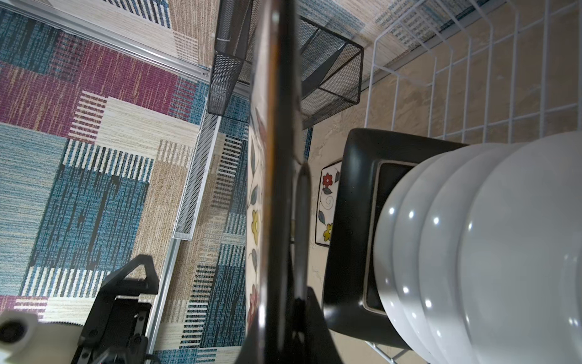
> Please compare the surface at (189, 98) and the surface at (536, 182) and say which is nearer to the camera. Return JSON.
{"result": "surface at (536, 182)"}
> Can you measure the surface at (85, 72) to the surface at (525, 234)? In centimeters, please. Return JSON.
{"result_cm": 92.8}
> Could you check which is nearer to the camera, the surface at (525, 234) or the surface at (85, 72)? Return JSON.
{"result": "surface at (525, 234)"}
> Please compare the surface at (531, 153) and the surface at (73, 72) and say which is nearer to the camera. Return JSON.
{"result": "surface at (531, 153)"}
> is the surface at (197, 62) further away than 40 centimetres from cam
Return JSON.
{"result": true}
